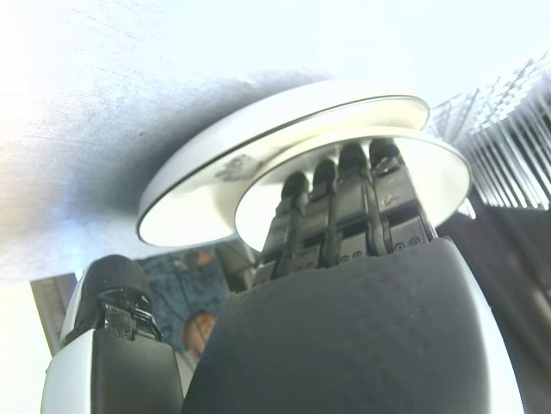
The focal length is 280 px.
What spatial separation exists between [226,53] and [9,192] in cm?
11.2

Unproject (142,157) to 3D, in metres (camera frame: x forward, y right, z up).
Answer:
(0.139, -0.075, 0.031)

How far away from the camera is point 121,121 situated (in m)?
0.11

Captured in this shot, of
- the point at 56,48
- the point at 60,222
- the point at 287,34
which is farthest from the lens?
the point at 60,222

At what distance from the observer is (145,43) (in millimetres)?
83

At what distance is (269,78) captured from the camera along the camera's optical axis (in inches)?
4.83

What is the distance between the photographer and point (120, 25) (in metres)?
0.07

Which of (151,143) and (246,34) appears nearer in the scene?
(246,34)

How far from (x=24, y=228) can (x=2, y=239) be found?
0.046ft

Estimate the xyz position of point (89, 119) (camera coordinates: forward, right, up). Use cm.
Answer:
(10.2, -7.4, 3.6)

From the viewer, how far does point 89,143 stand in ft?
0.37

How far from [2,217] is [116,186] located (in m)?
0.05

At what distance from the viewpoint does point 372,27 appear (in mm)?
119

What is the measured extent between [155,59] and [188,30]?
0.57 inches

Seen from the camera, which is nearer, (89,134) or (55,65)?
(55,65)

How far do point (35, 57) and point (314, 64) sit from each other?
0.10 metres

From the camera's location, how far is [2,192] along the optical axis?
0.12 meters

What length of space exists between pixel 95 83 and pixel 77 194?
81 millimetres

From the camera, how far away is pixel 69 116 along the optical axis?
0.316ft

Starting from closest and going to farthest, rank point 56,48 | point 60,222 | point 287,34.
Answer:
1. point 56,48
2. point 287,34
3. point 60,222

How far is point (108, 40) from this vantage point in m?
0.08

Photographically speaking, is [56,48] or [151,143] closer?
[56,48]

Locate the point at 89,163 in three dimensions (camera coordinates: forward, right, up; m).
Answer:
(0.126, -0.092, 0.025)
